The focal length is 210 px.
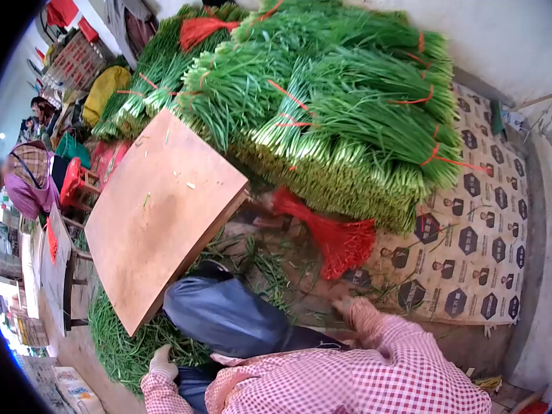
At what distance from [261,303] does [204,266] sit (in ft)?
2.24

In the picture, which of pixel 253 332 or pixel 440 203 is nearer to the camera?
pixel 253 332

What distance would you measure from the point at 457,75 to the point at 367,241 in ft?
4.12

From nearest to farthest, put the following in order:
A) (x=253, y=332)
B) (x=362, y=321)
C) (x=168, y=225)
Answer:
(x=253, y=332) → (x=362, y=321) → (x=168, y=225)

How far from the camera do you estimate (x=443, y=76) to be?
0.48 meters

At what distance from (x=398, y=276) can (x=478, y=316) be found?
1.655ft

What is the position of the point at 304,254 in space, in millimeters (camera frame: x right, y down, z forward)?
(106, 179, 788)

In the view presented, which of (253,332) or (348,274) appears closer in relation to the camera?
(253,332)

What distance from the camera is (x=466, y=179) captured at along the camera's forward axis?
68.6 centimetres

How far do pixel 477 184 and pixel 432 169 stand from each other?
1.917ft

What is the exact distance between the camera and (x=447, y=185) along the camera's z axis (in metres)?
0.44

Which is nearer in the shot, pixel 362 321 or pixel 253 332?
pixel 253 332

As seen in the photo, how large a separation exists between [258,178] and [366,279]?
0.58m

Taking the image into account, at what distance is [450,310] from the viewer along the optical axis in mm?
571

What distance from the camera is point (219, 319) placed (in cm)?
36.4

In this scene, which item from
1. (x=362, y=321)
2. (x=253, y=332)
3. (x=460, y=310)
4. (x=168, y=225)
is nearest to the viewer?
(x=253, y=332)

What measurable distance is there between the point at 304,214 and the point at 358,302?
1.248 ft

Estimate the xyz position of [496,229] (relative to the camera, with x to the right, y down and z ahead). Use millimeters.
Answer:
(1065, 124, 597)

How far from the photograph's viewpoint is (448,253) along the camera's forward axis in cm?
64.7

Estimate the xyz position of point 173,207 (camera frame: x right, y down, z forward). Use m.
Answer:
(-0.262, 0.003, 0.496)

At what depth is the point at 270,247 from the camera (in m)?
0.82

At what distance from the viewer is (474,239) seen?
2.025 ft

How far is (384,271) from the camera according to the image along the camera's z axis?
0.70 m
